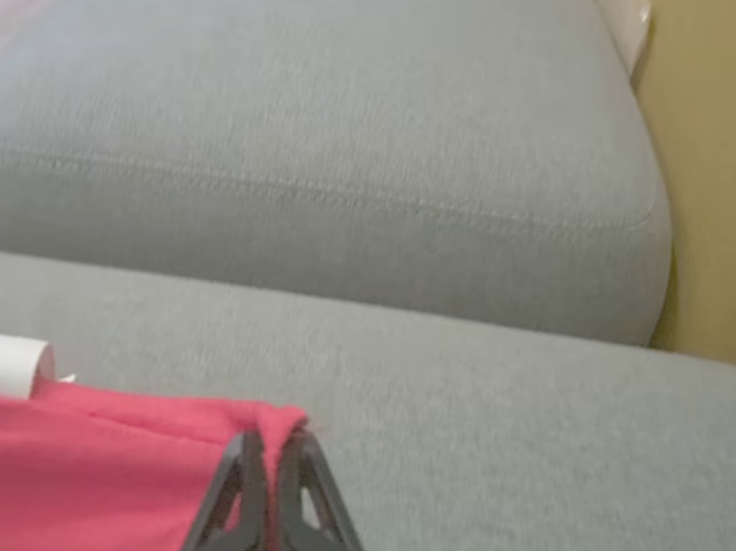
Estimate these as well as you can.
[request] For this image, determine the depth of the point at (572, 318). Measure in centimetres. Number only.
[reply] 45.8
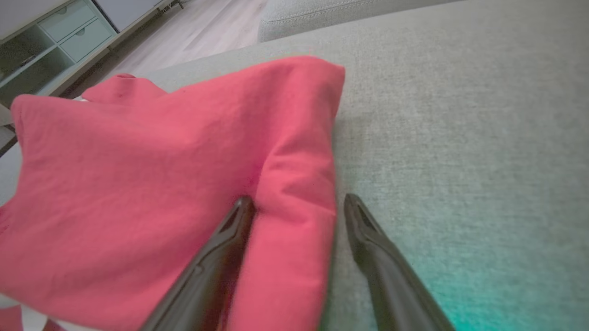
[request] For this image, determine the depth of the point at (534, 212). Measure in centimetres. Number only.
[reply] 7.5
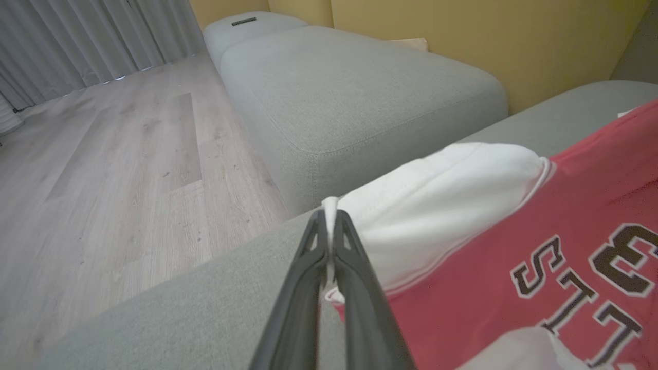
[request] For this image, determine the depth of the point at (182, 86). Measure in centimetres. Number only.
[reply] 202.5
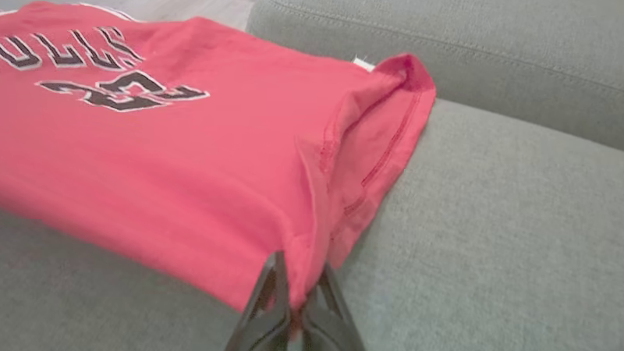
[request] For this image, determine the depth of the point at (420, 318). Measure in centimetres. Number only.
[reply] 17.8
